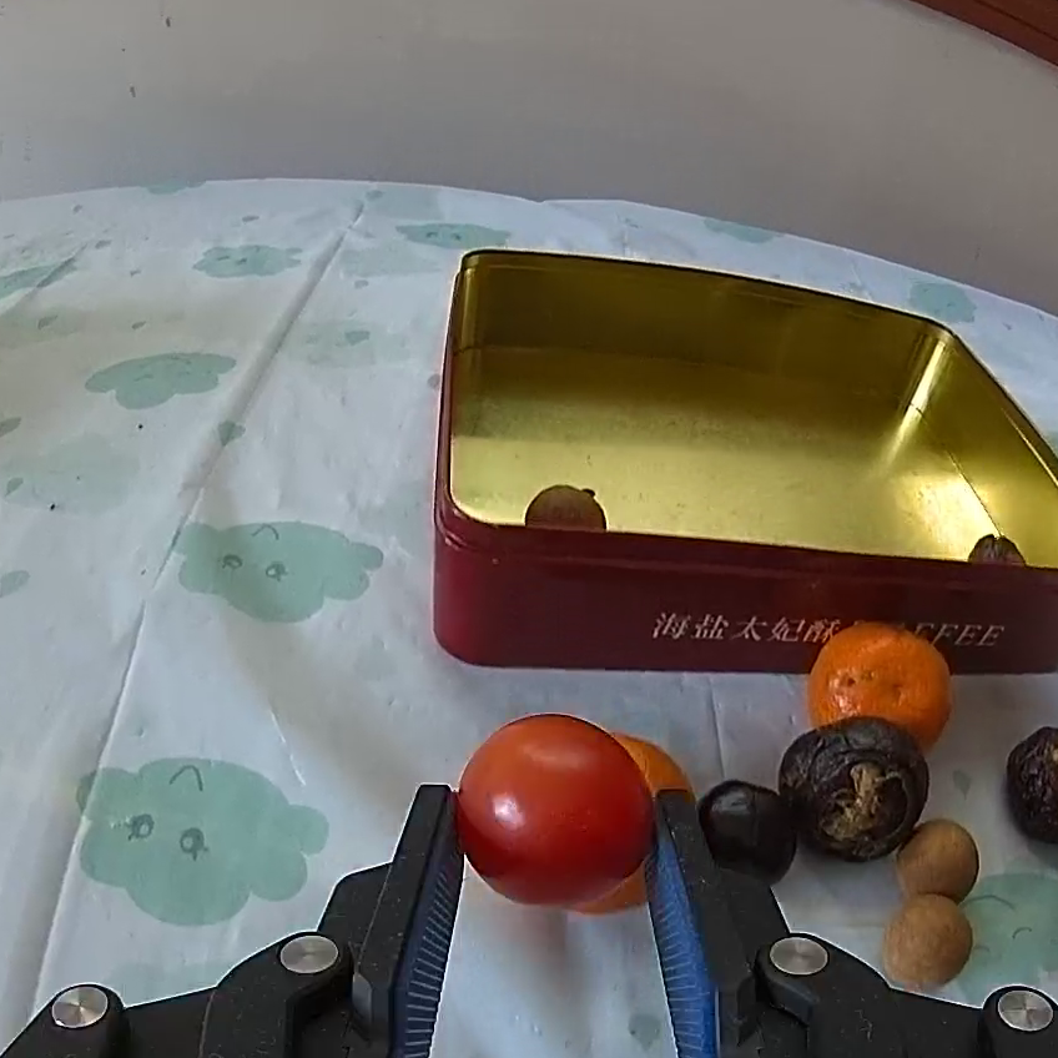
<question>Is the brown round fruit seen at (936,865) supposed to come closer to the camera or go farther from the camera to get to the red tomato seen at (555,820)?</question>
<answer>closer</answer>
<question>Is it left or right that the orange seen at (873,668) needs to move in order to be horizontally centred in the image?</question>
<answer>left</answer>
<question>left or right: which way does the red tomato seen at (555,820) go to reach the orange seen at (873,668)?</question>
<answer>right</answer>
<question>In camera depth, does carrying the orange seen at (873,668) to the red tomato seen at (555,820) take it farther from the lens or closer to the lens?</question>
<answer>closer</answer>
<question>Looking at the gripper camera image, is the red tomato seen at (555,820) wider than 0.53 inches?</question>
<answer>Yep</answer>
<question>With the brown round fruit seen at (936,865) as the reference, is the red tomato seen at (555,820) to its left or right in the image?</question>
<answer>left</answer>
